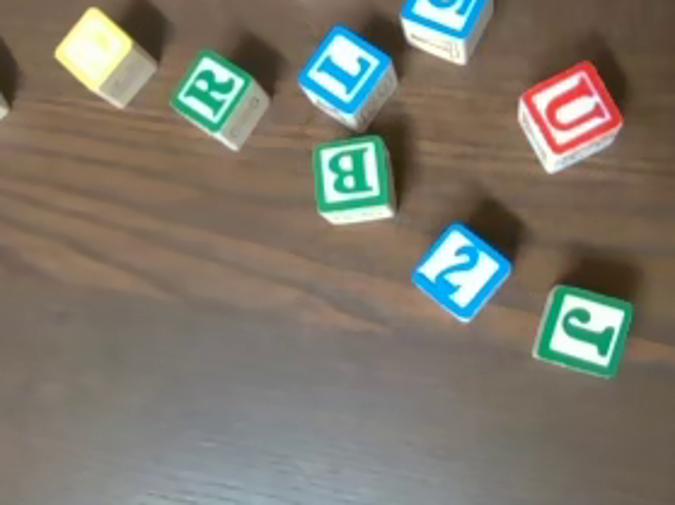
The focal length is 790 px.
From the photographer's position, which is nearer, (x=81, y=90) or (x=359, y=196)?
(x=359, y=196)

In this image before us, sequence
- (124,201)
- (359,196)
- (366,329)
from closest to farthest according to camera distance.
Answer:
(359,196)
(366,329)
(124,201)

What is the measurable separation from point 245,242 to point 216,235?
0.049 ft

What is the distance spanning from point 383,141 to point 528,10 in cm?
8.5

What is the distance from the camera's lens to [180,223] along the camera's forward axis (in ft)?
1.24

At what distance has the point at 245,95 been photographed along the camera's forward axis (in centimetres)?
34.9

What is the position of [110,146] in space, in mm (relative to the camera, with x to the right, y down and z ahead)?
(-114, -53, 388)

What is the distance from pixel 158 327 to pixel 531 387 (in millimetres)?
173

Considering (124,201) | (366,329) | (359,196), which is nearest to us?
(359,196)

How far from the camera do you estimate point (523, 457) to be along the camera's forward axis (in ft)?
1.10

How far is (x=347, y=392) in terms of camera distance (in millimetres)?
352

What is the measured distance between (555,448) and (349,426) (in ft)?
0.29

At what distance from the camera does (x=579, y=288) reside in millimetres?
338

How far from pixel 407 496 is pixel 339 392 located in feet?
0.18

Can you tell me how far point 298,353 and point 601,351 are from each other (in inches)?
5.12

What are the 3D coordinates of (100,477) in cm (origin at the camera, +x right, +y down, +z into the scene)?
(-11.5, 10.9, 36.8)

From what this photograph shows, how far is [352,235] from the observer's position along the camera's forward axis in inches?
14.19

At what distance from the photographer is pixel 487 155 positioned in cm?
35.3

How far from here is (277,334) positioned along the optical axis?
361mm

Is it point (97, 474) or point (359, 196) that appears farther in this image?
point (97, 474)

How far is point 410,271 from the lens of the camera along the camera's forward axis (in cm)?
35.3

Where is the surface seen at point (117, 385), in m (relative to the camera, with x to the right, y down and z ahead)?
(-0.107, 0.065, 0.372)

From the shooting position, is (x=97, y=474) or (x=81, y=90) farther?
(x=81, y=90)
